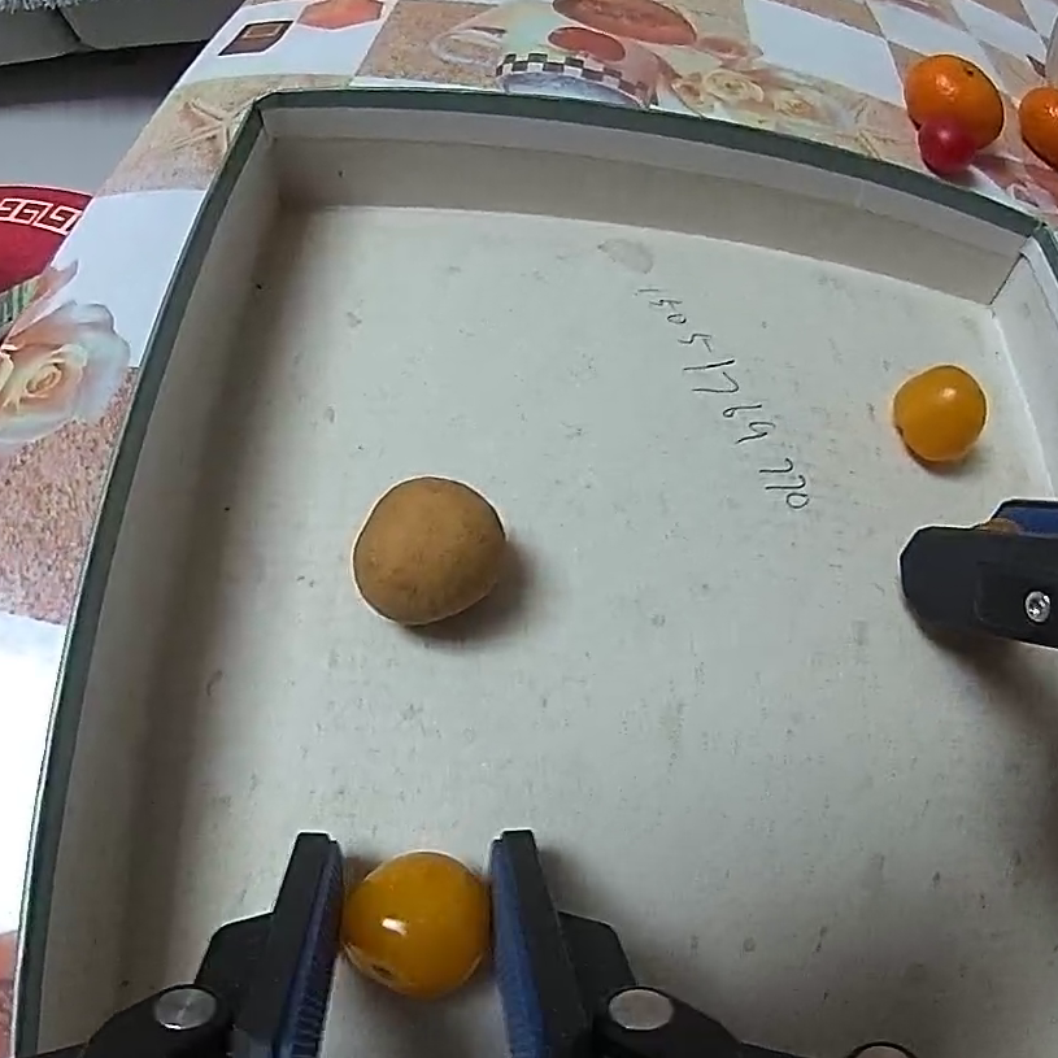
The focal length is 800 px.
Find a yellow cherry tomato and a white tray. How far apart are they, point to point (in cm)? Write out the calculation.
Yellow cherry tomato: pixel (419, 909), depth ≈ 11.0 cm
White tray: pixel (831, 827), depth ≈ 12.9 cm
Difference across the image ≈ 7.5 cm
Depth difference = 12.9 - 11.0 = 1.9 cm
Distance = √(difference across the image² + depth difference²) = √(7.5² + 1.9²) = 7.7 cm
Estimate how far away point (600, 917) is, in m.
0.13
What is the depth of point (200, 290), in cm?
14.1
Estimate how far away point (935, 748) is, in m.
0.13
